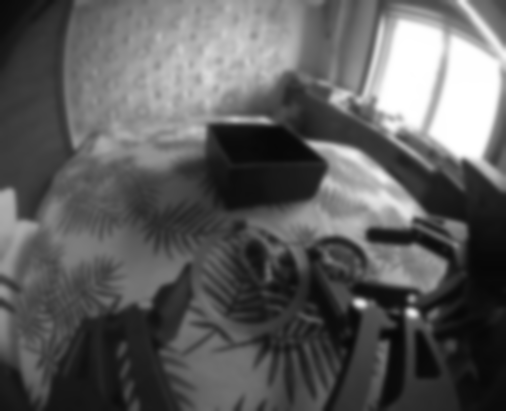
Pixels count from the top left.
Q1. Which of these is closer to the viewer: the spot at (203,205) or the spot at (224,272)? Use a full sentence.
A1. The nearer to the camera, of the spot at (203,205) and the spot at (224,272), is the spot at (224,272).

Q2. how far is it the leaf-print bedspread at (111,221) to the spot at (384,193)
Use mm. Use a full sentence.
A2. A straight line from the leaf-print bedspread at (111,221) to the spot at (384,193) would be 441 mm long.

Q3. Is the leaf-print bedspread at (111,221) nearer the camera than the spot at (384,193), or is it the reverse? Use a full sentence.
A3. Depth-wise, of the leaf-print bedspread at (111,221) and the spot at (384,193), the nearer is the leaf-print bedspread at (111,221).

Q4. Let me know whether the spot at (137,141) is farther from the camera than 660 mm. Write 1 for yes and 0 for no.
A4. 1

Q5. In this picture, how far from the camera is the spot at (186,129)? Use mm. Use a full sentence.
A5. The camera sees the spot at (186,129) at a depth of 1075 mm.

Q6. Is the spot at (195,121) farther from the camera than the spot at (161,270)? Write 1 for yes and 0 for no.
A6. 1

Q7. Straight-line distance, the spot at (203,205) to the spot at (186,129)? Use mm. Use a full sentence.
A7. The spot at (203,205) and the spot at (186,129) are 1066 mm apart.

